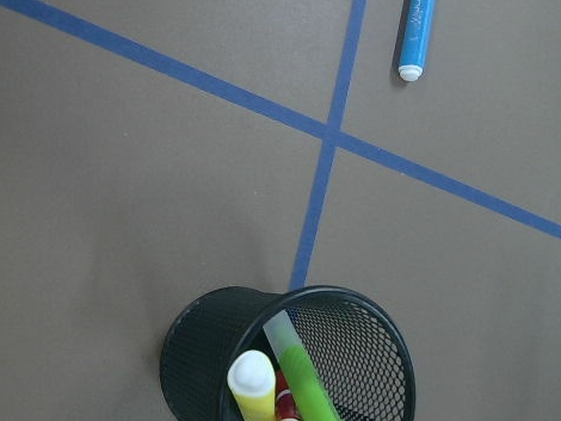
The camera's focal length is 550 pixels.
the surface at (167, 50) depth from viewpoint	30.2 cm
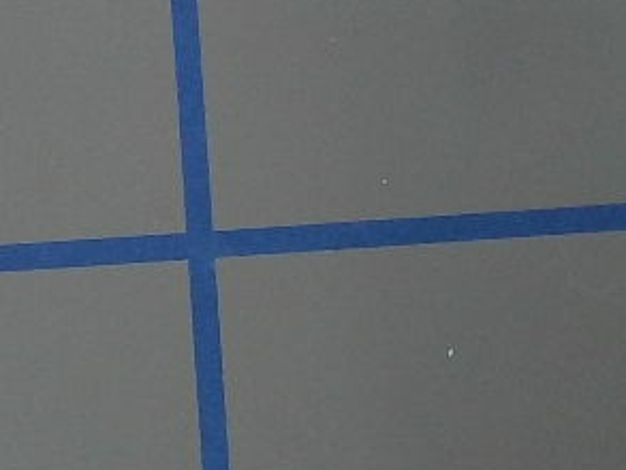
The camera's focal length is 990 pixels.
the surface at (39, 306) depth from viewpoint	36.7 cm
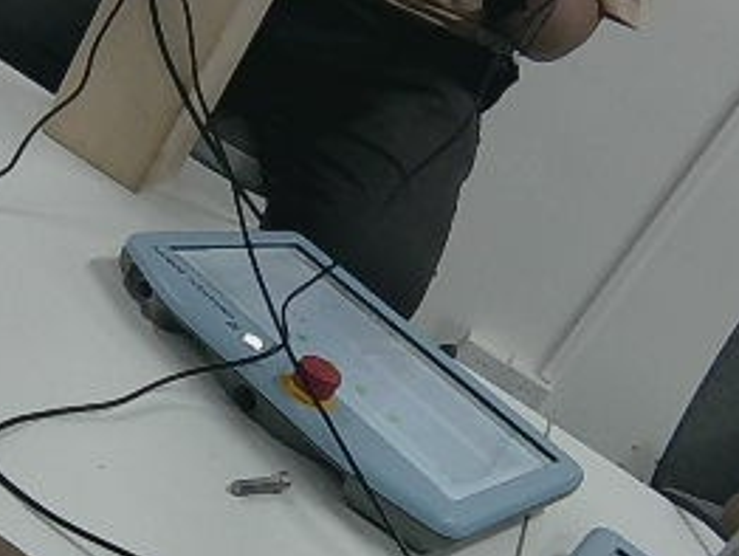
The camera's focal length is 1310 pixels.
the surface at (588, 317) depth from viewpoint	235.4 cm
